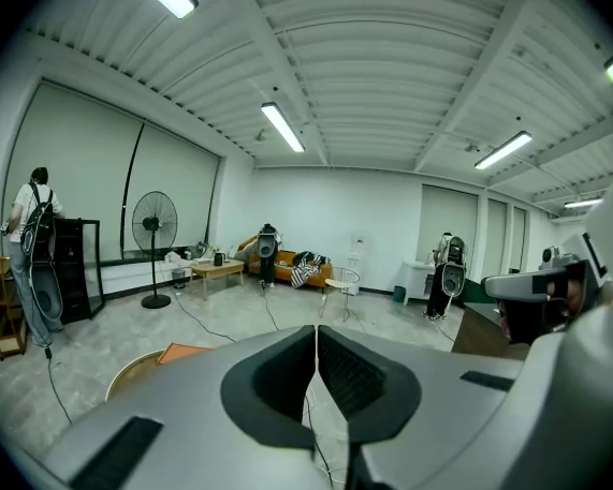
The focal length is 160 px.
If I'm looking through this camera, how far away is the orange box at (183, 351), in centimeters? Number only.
59.7

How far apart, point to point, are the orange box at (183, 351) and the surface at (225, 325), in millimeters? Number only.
1227

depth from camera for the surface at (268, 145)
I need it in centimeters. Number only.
328.9

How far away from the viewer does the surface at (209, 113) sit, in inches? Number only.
83.5

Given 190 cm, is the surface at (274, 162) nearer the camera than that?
no

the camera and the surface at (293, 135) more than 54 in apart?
yes

